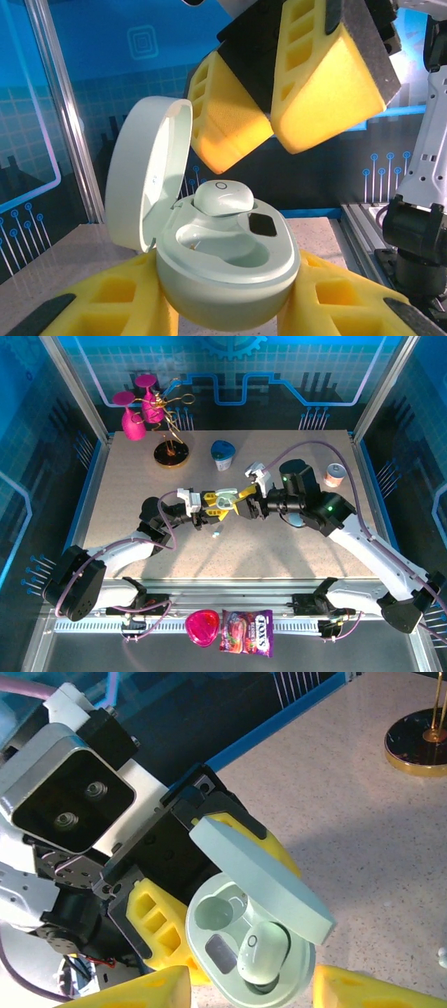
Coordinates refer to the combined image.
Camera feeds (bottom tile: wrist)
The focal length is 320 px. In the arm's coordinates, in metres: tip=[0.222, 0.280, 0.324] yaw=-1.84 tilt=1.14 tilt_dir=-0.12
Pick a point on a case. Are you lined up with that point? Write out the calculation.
Case: pixel (221, 955)
Where the gripper would land, going straight down: (267, 996)
Gap right in the image ≈ -0.017 m
Gap up in the image ≈ 0.017 m
Image right, in the arm's axes = (cos(yaw), sin(yaw)) = (cos(-1.84), sin(-1.84)) = (-0.266, -0.964)
Image up, in the arm's axes = (-sin(yaw), cos(yaw)) = (0.964, -0.266)
Move = gap right · image right + gap up · image up = -0.017 · (-0.266, -0.964) + 0.017 · (0.964, -0.266) = (0.021, 0.012) m
New position = tip + move = (0.222, 0.280) + (0.021, 0.012) = (0.243, 0.292) m
Length of the move = √(0.021² + 0.012²) = 0.024 m
Lined up (within 0.02 m)? 0.024 ≥ 0.02, so no
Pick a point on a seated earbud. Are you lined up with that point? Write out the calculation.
Seated earbud: pixel (260, 955)
Where the gripper would land, going straight down: (267, 996)
Gap right in the image ≈ 0.001 m
Gap up in the image ≈ 0.012 m
Image right, in the arm's axes = (cos(yaw), sin(yaw)) = (cos(-1.84), sin(-1.84)) = (-0.266, -0.964)
Image up, in the arm's axes = (-sin(yaw), cos(yaw)) = (0.964, -0.266)
Move = gap right · image right + gap up · image up = 0.001 · (-0.266, -0.964) + 0.012 · (0.964, -0.266) = (0.011, -0.004) m
New position = tip + move = (0.222, 0.280) + (0.011, -0.004) = (0.233, 0.276) m
Length of the move = √(0.011² + (-0.004)²) = 0.012 m
Lined up (within 0.02 m)? 0.012 < 0.02, so yes
